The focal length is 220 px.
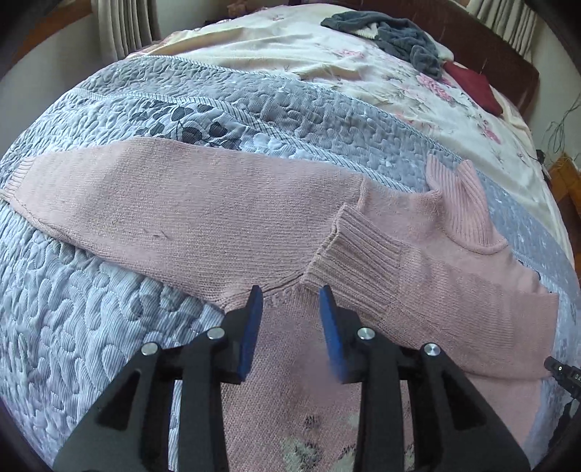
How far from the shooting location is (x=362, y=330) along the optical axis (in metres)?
0.08

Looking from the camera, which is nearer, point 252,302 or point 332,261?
point 252,302

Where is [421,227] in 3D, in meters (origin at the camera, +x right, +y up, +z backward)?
(0.146, 0.013, -0.221)

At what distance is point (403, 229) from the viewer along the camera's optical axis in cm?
21.8

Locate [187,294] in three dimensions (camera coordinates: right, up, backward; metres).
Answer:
(-0.076, -0.040, -0.147)

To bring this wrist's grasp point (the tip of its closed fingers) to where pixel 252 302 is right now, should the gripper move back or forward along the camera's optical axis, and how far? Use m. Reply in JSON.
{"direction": "back", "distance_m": 0.028}

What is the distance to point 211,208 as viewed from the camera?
0.18 m

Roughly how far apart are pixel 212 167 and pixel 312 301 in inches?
5.98

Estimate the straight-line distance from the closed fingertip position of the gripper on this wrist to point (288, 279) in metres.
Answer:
0.03

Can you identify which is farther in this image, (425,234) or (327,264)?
(425,234)

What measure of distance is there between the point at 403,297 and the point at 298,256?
0.10 m

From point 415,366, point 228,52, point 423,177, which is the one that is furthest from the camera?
point 228,52

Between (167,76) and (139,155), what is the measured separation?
0.27m

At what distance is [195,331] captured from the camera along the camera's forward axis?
137 mm

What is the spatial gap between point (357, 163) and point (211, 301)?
231mm

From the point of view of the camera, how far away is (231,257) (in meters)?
0.16

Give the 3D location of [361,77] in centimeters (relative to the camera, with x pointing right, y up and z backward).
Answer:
(16.2, 37.5, -40.3)

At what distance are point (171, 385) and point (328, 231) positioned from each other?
0.539 ft

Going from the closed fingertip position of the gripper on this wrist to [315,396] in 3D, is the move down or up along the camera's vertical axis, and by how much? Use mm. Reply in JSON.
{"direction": "down", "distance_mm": 70}

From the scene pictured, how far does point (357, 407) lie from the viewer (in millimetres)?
121

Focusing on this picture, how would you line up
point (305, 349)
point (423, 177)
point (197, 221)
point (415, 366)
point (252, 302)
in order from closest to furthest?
1. point (415, 366)
2. point (252, 302)
3. point (305, 349)
4. point (197, 221)
5. point (423, 177)

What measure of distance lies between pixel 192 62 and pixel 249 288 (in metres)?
0.46

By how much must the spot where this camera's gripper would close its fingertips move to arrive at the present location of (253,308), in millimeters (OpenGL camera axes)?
(-18, 2, 31)

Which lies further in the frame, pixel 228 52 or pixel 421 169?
pixel 228 52

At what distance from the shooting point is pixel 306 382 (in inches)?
4.95

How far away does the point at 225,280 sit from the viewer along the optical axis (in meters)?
0.15

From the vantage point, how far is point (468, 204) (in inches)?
9.86
